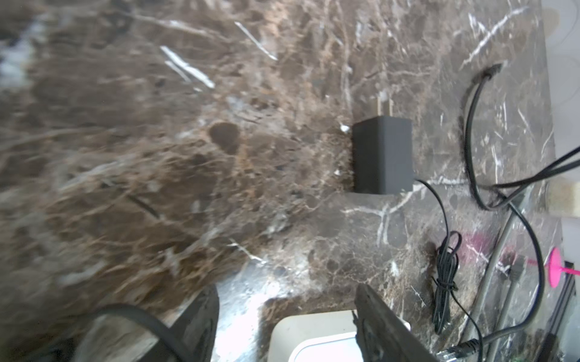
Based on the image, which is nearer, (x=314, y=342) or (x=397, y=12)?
(x=314, y=342)

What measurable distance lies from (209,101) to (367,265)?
155 mm

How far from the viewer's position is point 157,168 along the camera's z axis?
0.095m

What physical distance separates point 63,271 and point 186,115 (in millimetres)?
78

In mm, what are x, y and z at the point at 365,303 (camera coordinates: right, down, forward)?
(32, 47, 84)

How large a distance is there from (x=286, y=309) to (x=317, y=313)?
0.99 inches

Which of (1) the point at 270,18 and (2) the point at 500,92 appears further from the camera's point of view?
(2) the point at 500,92

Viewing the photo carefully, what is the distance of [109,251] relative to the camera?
3.43 inches

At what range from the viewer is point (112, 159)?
3.44 inches

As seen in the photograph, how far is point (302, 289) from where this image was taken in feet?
0.434

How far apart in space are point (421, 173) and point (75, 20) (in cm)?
24.9

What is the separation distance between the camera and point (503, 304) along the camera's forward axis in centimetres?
28.7

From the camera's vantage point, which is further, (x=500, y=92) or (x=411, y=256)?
(x=500, y=92)

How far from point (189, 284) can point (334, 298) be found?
0.319 feet

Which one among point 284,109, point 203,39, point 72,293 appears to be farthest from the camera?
point 284,109

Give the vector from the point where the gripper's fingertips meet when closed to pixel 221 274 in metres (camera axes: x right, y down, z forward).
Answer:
(-0.034, -0.004, 0.015)

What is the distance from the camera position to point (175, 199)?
99 millimetres

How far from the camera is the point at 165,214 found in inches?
3.80

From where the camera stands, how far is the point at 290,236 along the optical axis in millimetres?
128

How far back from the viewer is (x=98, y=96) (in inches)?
3.35

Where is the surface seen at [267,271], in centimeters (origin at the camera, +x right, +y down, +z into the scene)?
(-1.2, 5.0, 12.1)

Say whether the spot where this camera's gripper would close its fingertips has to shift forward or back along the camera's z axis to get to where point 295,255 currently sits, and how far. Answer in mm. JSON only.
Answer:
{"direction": "forward", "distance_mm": 36}

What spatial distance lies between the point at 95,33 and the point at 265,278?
5.33 inches

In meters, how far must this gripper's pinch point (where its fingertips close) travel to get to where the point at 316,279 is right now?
0.049

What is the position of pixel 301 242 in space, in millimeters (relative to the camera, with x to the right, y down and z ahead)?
(9, 37, 132)

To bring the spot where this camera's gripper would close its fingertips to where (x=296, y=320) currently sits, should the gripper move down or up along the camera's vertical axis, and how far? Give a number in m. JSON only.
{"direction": "down", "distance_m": 0.029}

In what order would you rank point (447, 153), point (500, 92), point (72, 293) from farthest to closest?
point (500, 92) → point (447, 153) → point (72, 293)
